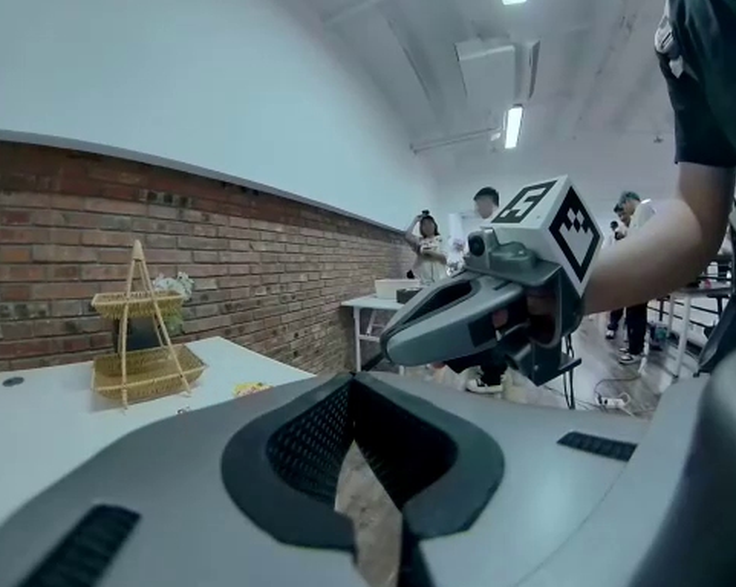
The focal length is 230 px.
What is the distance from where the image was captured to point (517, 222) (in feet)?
0.505

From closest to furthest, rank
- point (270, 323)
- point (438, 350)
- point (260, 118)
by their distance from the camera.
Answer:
point (438, 350), point (260, 118), point (270, 323)

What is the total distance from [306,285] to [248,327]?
0.481 meters

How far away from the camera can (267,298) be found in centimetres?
117.2

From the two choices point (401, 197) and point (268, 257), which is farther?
point (401, 197)

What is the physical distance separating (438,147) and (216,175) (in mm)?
3349

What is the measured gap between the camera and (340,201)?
1494 mm

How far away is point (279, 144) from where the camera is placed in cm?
98.8

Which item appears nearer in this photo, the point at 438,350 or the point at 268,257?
the point at 438,350

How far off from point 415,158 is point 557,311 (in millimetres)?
3718

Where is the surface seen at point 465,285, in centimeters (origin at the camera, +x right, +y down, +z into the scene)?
(8.3, -0.6, 18.9)

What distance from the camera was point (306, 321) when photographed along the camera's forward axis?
4.770 feet

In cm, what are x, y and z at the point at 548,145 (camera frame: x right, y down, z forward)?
(305.2, -230.8, 284.2)

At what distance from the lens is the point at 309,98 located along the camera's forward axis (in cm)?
114.0

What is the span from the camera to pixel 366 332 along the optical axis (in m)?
1.769

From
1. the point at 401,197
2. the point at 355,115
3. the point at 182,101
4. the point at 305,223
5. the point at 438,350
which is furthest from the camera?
the point at 401,197

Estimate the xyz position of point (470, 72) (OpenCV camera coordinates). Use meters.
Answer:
(1.021, -2.020, 1.507)

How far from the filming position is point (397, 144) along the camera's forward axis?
97.12 inches

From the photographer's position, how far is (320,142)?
1.270 meters

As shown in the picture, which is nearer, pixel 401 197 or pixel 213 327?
pixel 213 327

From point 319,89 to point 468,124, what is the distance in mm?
2650

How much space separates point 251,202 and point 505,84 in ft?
8.746

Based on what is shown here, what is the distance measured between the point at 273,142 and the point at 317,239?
0.691 metres
